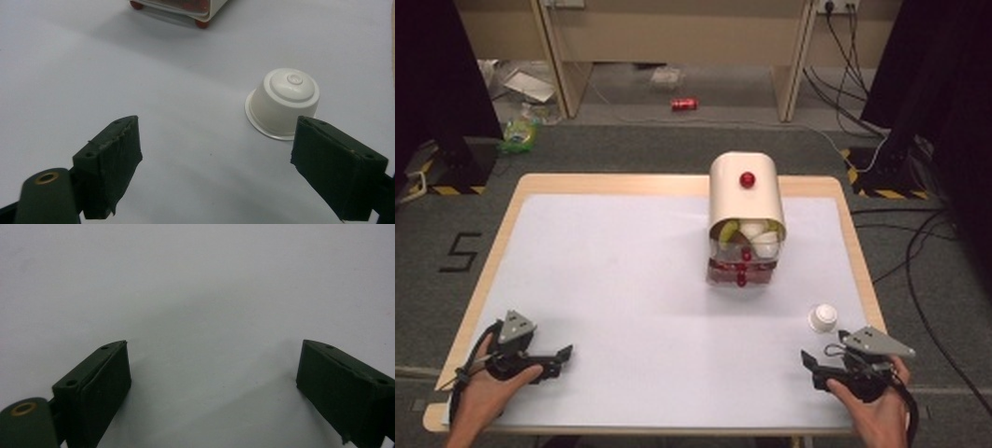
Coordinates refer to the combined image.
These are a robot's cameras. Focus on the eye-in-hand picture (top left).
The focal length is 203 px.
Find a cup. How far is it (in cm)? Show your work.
Pixel: (283, 104)
Opposite edges: (259, 131), (308, 75)
Size in the image = sqrt((308 - 259)**2 + (131 - 75)**2) = 74 px
Actual size ~ 5.0 cm
Depth = focal length * actual size / size in the image = 203 * 5.0 / 74 = 13.7 cm
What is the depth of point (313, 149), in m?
0.080
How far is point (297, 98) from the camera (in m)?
0.127
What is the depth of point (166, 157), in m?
0.140
